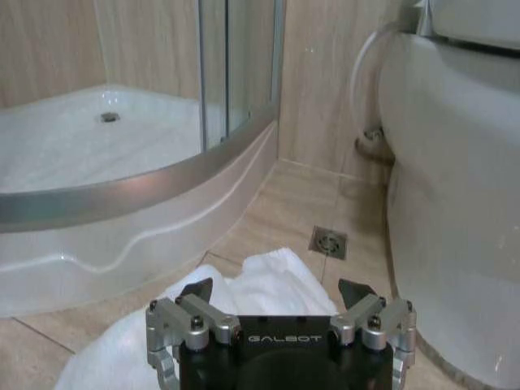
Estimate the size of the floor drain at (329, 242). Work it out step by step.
Real size ≈ 9.4 cm
Edges: (311, 238), (345, 247)
Size in the image = √((345 − 311)² + (247 − 238)²) = 35 px
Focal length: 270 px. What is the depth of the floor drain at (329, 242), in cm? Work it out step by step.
Depth = focal length × real size ÷ size in the image = 270 × 9.4 ÷ 35 = 72.5 cm
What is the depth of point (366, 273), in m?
0.651
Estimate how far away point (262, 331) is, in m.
0.127
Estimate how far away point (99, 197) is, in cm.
48.2
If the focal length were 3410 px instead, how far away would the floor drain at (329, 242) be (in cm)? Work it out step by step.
Depth = focal length × real size ÷ size in the image = 3410 × 9.4 ÷ 35 = 915.8 cm
